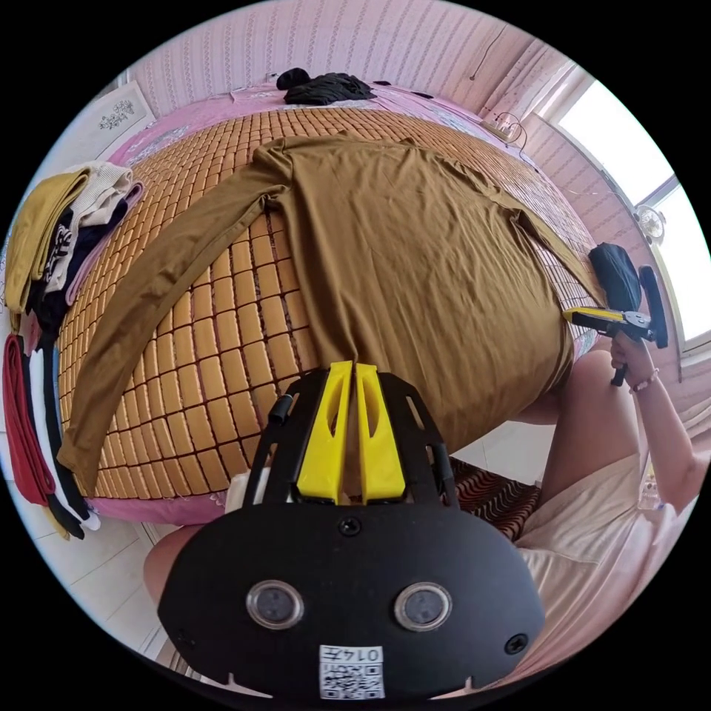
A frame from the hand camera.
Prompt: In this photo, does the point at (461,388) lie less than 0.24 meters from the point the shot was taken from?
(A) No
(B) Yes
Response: (B) Yes

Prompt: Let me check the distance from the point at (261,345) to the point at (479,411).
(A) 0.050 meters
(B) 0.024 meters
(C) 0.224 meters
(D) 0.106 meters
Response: (C) 0.224 meters

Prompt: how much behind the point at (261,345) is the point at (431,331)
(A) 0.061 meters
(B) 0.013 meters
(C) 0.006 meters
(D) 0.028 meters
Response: (D) 0.028 meters

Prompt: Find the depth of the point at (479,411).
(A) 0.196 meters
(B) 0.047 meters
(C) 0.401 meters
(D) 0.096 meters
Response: (A) 0.196 meters

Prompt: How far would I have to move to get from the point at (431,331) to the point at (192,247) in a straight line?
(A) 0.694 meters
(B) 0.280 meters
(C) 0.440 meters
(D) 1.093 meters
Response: (B) 0.280 meters

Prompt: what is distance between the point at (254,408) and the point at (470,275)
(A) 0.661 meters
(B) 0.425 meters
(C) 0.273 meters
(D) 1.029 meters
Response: (C) 0.273 meters

